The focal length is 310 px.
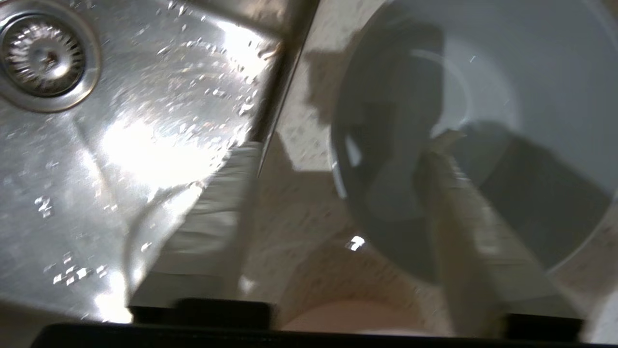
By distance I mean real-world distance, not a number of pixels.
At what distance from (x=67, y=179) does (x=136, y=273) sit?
0.420 ft

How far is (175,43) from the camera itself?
1.096 ft

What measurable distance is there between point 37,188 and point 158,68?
7.28 inches

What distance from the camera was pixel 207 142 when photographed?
35.0cm

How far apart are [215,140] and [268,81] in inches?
3.54

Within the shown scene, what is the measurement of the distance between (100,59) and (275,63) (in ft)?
0.61

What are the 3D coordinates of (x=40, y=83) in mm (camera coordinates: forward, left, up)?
(324, 285, 97)

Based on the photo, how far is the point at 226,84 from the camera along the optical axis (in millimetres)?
345

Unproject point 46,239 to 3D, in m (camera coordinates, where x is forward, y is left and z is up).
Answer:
(0.340, 0.292, -0.071)

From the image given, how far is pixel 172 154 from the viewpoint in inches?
13.68

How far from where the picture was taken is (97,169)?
0.34 meters

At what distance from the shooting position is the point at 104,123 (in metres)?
0.34

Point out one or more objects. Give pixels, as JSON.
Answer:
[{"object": "pale grey-blue bowl", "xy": [507, 72]}, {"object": "pink bowl", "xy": [347, 314]}]

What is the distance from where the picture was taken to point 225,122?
1.147 feet

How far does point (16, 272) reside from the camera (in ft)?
1.10
